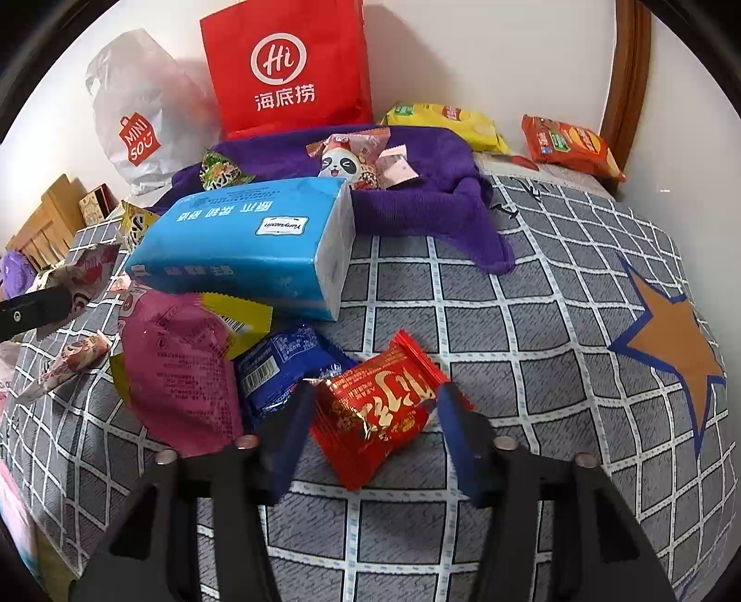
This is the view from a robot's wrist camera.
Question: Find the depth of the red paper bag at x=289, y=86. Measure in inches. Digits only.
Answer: 11.3

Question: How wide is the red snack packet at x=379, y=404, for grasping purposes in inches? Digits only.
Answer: 1.6

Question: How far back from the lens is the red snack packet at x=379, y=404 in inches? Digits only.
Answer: 4.5

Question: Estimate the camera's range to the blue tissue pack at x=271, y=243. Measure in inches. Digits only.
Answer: 5.3

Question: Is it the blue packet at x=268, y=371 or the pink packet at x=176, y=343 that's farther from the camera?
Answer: blue packet

